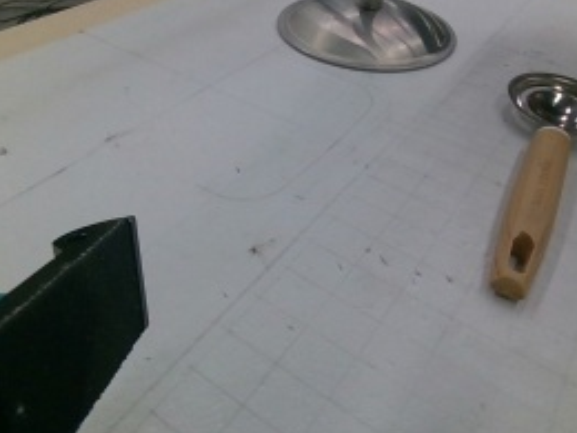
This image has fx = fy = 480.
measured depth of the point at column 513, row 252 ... 0.215 m
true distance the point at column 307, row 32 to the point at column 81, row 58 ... 0.167 m
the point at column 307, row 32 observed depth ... 0.380 m
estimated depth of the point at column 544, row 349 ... 0.188 m
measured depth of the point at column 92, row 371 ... 0.080 m
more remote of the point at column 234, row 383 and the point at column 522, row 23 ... The point at column 522, row 23
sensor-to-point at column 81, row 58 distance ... 0.345 m
